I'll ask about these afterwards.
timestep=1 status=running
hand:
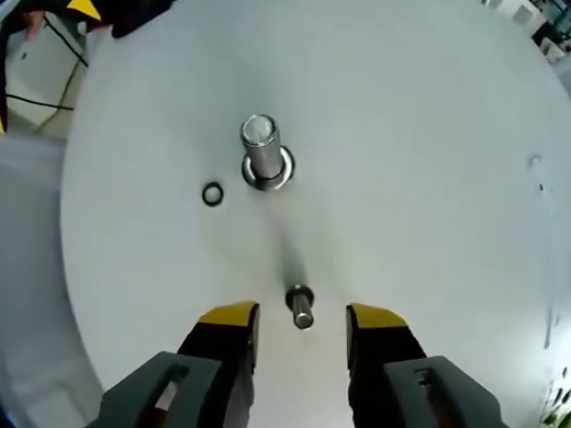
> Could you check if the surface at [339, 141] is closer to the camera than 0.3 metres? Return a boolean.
true
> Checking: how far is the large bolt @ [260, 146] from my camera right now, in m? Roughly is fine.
about 0.11 metres
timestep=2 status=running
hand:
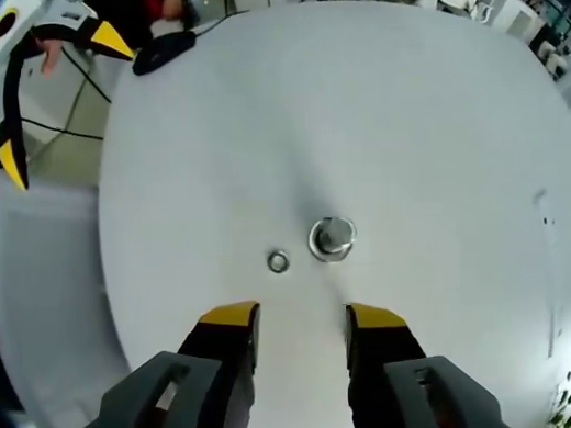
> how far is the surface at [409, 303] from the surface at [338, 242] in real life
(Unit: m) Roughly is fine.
about 0.12 metres
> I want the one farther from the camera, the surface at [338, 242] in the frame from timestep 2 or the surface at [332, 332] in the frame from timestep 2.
the surface at [332, 332] in the frame from timestep 2
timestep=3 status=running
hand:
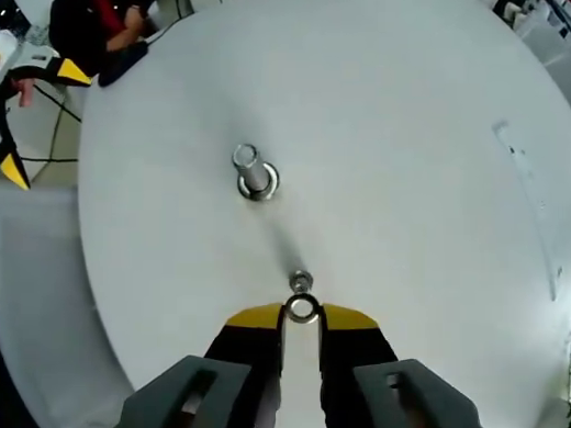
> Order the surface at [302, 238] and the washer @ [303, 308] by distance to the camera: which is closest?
the washer @ [303, 308]
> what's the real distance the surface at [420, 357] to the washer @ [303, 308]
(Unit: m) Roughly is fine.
about 0.16 metres
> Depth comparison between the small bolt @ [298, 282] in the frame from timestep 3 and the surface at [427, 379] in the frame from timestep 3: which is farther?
the small bolt @ [298, 282] in the frame from timestep 3
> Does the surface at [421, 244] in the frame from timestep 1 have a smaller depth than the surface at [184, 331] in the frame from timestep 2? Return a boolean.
true
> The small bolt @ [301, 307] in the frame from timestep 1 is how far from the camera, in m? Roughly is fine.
about 0.13 metres
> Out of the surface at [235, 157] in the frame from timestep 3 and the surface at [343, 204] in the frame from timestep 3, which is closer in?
the surface at [235, 157] in the frame from timestep 3
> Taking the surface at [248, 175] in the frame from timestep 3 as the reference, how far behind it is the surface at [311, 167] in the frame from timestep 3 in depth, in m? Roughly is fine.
about 0.05 metres
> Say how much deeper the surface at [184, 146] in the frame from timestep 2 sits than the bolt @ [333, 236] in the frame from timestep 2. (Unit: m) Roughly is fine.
about 0.09 metres
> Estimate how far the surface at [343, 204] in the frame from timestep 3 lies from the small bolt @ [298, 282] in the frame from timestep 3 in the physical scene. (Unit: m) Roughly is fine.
about 0.08 metres
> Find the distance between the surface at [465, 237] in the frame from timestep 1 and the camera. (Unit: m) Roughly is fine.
about 0.16 metres
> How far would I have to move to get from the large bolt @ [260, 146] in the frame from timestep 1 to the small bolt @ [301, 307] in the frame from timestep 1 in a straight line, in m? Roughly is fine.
about 0.09 metres
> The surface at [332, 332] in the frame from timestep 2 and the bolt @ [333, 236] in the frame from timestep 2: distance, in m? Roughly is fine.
about 0.10 metres
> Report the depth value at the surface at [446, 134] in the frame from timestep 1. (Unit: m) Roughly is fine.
about 0.17 metres
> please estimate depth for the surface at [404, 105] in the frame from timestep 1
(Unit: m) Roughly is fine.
about 0.18 metres
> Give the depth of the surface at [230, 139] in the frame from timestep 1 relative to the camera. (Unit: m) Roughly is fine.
about 0.18 metres
